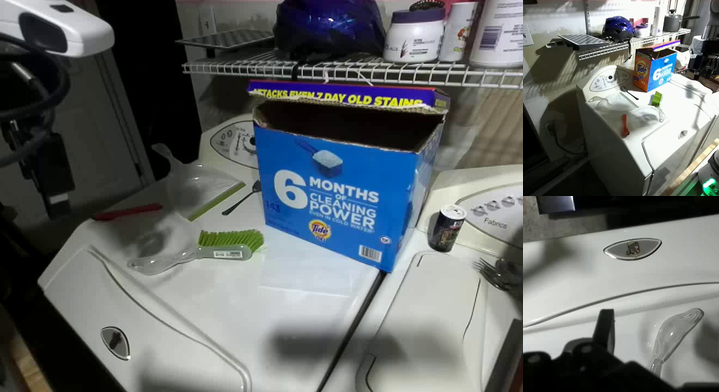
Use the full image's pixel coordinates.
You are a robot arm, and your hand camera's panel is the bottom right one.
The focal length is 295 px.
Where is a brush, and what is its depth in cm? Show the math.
Pixel: (675, 333)
Edges: (659, 328), (680, 343)
Apparent span = sqrt((680 - 659)^2 + (343 - 328)^2) = 26 px
Real span: about 4.0 cm
Depth = focal length * real span / apparent span = 295 * 4.0 / 26 = 45.4 cm
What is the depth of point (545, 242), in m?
0.477
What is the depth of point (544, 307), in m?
0.436
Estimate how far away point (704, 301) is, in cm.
47.9
